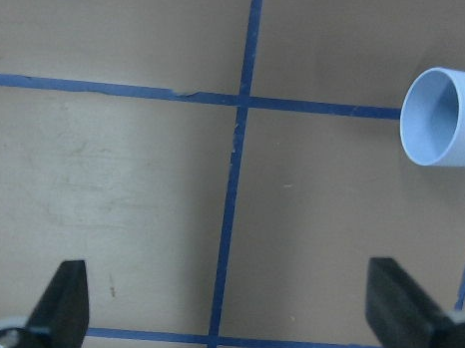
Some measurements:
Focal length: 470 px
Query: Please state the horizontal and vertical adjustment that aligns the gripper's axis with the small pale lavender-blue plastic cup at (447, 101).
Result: right: 0.199m; up: 0.036m
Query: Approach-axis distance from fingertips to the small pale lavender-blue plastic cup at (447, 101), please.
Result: 0.253m
